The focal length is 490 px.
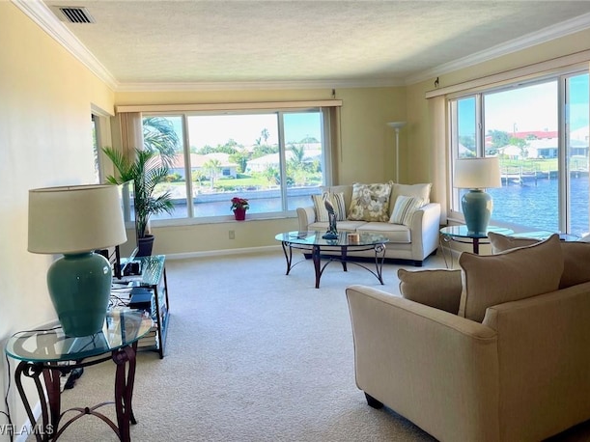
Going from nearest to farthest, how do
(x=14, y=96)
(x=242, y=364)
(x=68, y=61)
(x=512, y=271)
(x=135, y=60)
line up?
(x=512, y=271), (x=14, y=96), (x=242, y=364), (x=68, y=61), (x=135, y=60)

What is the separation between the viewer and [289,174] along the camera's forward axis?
7.09 meters

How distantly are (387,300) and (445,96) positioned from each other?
455 cm

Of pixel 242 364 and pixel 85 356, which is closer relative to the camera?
pixel 85 356

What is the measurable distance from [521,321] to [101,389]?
2332 mm

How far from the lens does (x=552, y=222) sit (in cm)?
477

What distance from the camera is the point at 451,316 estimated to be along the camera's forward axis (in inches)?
78.1

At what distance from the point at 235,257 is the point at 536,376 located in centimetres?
491

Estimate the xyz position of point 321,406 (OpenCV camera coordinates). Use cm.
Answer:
(14, 98, 258)

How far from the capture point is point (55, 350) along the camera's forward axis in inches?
81.5

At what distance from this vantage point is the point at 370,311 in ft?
7.74

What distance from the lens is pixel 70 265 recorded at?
2.18 meters

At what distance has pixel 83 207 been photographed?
213 centimetres

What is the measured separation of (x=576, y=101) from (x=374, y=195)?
254 centimetres

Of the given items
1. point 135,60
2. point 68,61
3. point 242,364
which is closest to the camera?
point 242,364

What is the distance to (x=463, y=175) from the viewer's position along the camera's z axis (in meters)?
4.38

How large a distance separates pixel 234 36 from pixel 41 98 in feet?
5.48

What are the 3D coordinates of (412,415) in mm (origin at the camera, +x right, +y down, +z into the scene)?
(530, 875, 2208)

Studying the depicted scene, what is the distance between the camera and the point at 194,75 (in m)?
5.90

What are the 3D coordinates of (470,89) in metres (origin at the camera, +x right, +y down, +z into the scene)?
(1.97, -1.48, 5.52)

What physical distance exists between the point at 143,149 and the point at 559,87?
4847mm

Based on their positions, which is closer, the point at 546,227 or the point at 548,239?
the point at 548,239

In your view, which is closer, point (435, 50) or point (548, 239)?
point (548, 239)
